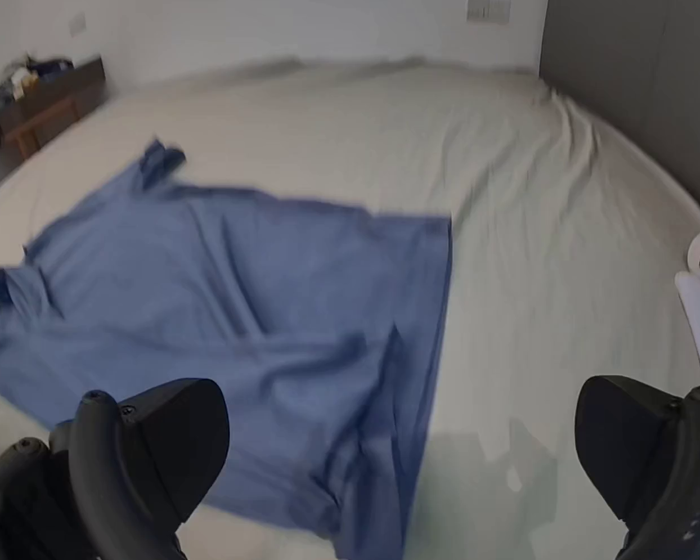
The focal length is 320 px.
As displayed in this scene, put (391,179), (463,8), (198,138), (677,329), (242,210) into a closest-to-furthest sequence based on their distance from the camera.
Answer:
(677,329), (242,210), (391,179), (198,138), (463,8)

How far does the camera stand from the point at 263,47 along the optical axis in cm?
110.4

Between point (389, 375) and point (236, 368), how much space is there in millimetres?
135

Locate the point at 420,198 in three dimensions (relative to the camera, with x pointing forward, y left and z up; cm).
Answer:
(44.6, -10.2, 11.8)

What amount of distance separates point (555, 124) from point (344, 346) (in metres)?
0.819

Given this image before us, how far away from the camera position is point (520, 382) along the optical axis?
245 mm

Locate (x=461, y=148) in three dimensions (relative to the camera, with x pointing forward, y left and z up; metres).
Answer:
(0.560, -0.216, 0.257)

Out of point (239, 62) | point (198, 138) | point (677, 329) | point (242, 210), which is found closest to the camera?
point (677, 329)

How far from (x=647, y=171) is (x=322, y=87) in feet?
3.300

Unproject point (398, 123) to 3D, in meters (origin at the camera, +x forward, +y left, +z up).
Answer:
(0.667, -0.105, 0.358)

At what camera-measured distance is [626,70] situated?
425 millimetres

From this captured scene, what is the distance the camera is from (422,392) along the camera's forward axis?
0.843 ft

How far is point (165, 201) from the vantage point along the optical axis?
0.482 metres

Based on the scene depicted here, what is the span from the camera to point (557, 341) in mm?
263

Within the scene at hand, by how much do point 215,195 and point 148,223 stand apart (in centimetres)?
12.1

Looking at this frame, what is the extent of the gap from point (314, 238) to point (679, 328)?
45.7 centimetres

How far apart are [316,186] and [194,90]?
110.0 centimetres

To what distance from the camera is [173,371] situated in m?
0.278

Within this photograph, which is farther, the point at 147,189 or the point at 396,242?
the point at 147,189

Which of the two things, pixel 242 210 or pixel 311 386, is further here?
pixel 242 210

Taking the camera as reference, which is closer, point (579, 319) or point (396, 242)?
point (579, 319)

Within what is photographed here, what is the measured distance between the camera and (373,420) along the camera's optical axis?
0.803 feet

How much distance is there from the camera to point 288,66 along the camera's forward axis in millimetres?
1160
